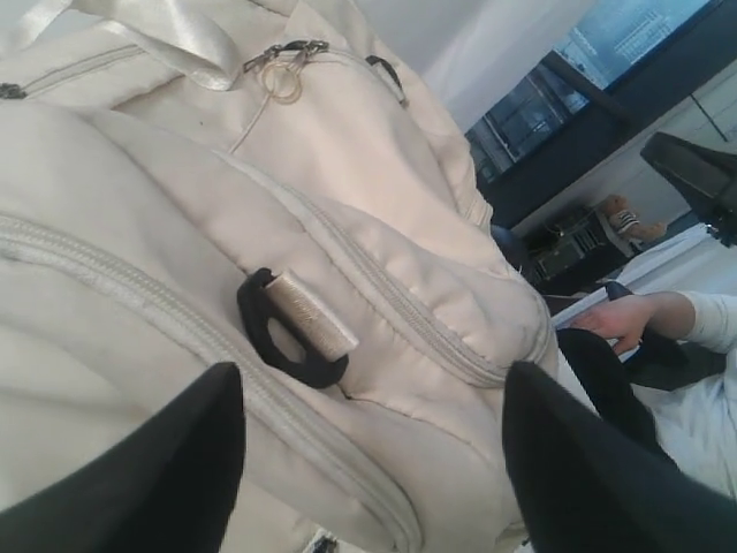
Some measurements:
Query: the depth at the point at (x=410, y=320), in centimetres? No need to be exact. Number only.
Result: 24
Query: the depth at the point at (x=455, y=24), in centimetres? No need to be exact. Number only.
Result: 83
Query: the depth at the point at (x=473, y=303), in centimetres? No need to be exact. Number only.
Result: 26
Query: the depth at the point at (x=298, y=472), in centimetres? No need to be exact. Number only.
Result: 17
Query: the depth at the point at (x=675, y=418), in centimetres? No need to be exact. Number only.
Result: 110
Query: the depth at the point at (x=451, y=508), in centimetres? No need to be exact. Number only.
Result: 20
